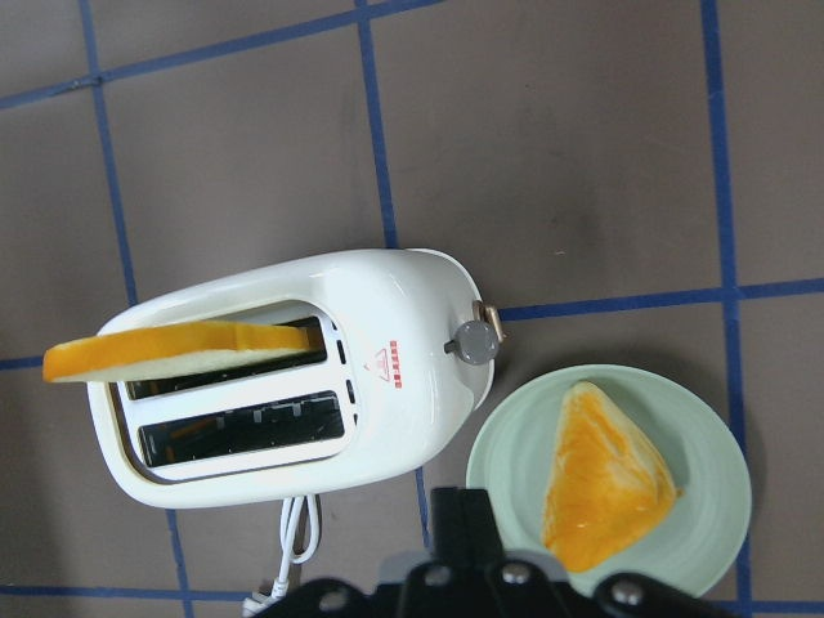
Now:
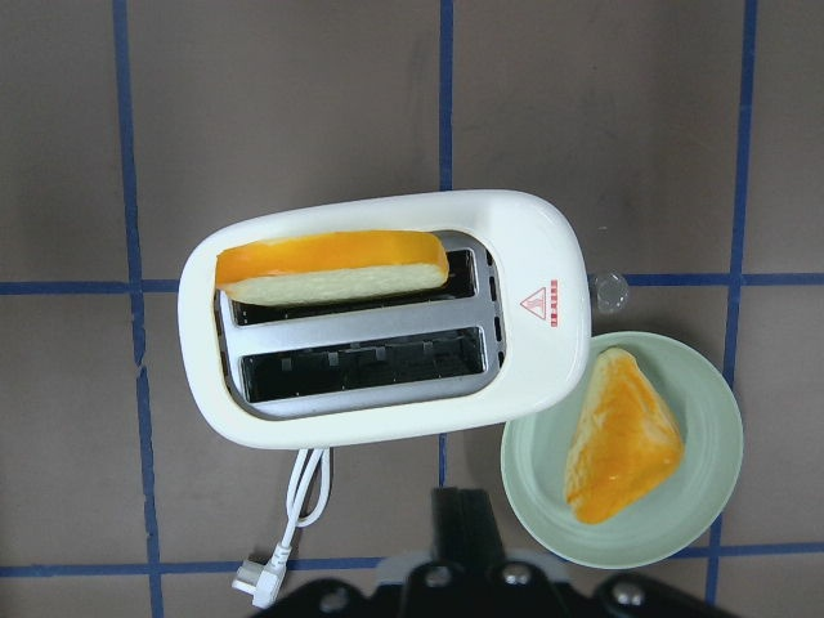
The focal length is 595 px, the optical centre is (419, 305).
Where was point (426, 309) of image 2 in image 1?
[285, 376]
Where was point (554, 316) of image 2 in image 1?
[397, 377]
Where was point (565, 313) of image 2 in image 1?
[408, 373]
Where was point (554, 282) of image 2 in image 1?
[393, 343]
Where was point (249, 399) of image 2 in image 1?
[150, 464]
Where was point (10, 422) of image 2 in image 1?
[68, 468]
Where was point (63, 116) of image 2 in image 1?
[71, 211]
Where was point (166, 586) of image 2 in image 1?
[196, 609]
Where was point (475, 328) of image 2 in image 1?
[331, 392]
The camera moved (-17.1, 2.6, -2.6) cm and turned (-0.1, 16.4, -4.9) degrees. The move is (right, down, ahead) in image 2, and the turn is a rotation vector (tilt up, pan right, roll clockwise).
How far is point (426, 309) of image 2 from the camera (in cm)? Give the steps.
Same point in image 1: (285, 376)
Lens distortion: small
Corrected for the turn = (285, 376) rotated by (0.1, -16.4, 4.9) degrees = (82, 362)
Disparity in x = 82 − 426 = -344 px
Pixels from centre = 82 − 419 = -337 px
Depth = (focal length × move right − pixels from centre × move ahead) / disparity = (595 × (-17.1) − (-337) × (-2.6)) / (-344) = (-10174.5 − 876.2) / (-344) = -11050.7 / (-344) = 32.1 cm
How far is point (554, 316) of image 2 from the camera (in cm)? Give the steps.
Same point in image 1: (397, 377)
Lens distortion: small
Corrected for the turn = (397, 377) rotated by (0.1, -16.4, 4.9) degrees = (213, 370)
Disparity in x = 213 − 554 = -341 px
Pixels from centre = 213 − 419 = -206 px
Depth = (focal length × move right − pixels from centre × move ahead) / disparity = (595 × (-17.1) − (-206) × (-2.6)) / (-341) = (-10174.5 − 535.6) / (-341) = -10710.1 / (-341) = 31.4 cm
